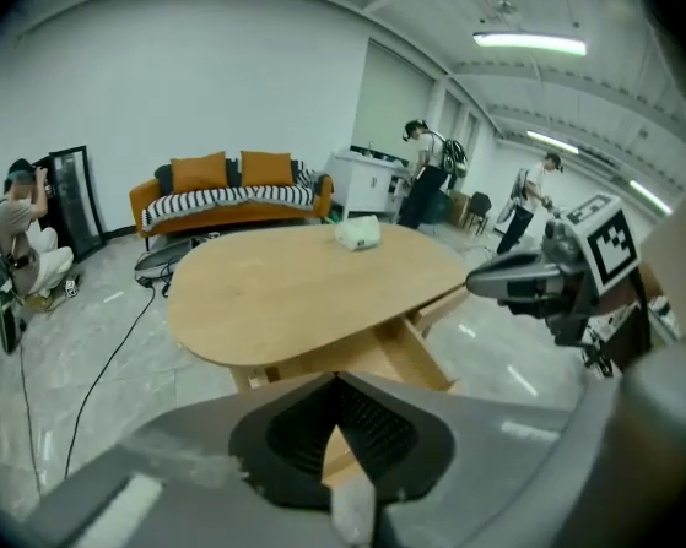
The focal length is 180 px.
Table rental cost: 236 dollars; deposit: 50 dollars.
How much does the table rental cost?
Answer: The table rental costs 236 dollars.
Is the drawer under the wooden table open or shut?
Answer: Open
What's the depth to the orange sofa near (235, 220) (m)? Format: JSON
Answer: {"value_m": 1.34}
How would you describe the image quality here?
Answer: Slightly blurry, with strong fisheye distortion.
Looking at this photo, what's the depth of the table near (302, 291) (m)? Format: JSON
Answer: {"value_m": 0.38}
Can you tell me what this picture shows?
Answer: A wide-angle view from a gripper shows a light wooden table in a room with an orange sofa and several people around.
